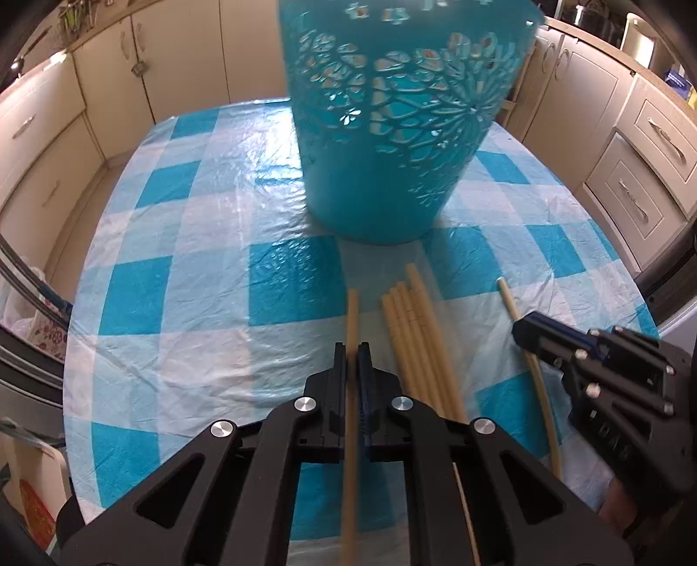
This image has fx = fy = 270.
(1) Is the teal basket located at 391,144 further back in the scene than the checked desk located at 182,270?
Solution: No
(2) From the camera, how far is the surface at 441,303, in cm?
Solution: 15.1 cm
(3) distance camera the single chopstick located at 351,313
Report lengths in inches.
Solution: 5.6 in
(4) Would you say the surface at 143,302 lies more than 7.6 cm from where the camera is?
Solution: Yes
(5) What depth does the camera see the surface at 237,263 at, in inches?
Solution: 6.1 in
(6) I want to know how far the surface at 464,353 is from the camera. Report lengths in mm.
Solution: 135 mm
